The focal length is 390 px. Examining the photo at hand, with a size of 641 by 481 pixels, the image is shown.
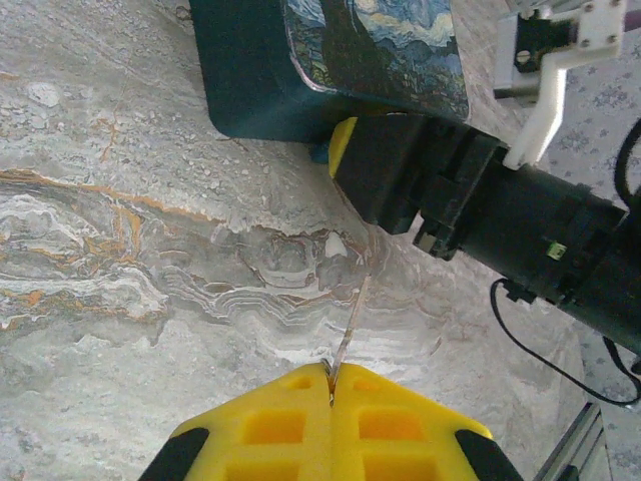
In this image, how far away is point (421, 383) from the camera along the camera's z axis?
325 mm

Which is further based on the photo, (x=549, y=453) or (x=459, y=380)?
(x=549, y=453)

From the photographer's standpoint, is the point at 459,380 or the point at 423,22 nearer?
the point at 423,22

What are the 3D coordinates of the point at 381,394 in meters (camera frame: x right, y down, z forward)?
(0.011, 0.029, 0.075)

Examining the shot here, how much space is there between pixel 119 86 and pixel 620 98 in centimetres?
80.1

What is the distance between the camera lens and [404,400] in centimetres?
7.3

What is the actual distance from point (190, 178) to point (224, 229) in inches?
1.26

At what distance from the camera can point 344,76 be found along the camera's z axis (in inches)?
7.27

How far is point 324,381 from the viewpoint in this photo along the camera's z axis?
81 mm

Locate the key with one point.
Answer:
(353,316)

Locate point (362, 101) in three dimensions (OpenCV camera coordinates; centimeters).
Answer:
(1.8, -6.9, 19.4)

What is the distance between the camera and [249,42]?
180 mm

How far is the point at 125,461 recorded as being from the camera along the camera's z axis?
0.165 metres

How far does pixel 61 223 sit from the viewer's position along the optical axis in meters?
0.161

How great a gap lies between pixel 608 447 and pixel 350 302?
0.731 meters

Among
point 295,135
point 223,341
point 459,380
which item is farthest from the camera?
point 459,380

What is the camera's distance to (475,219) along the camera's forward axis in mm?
196

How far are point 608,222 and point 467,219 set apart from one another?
0.192ft
